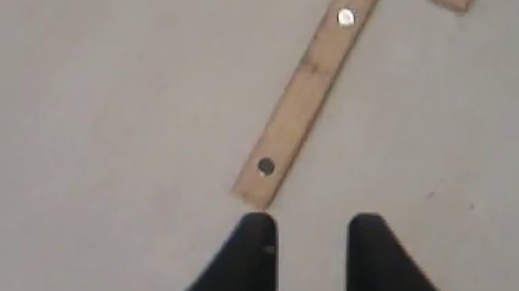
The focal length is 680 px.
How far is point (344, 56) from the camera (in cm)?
31.0
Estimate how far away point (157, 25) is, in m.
0.318
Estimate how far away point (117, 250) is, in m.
0.306
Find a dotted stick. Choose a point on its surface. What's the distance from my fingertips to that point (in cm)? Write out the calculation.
Where the fingertips would meet: at (316, 263), depth ≈ 12.0 cm
Dotted stick: at (307, 92), depth ≈ 30.8 cm
Ahead = object depth − fingertip depth = 30.8 − 12.0 = 18.8 cm
Right of the fingertips ≈ -0.2 cm
Down from the fingertips ≈ -2.7 cm
Total distance = √(ahead² + right² + down²) = √(18.8² + (-0.2)² + (-2.7)²) = 19.0 cm
